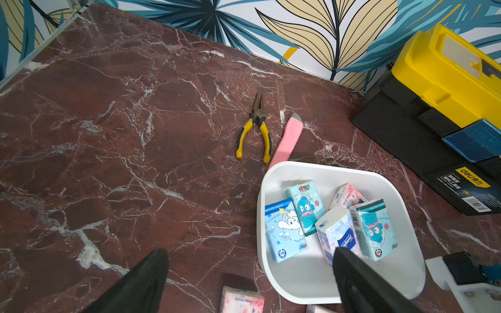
### If this photo were flipped upside down, would the blue label at [350, 238] appear below the pink utility knife at [293, 131]?
(a) yes
(b) no
b

### If the blue label at [350, 238] were dragged vertically to the bottom of the photo, would the bottom-left quarter contain it?
(a) no
(b) yes
a

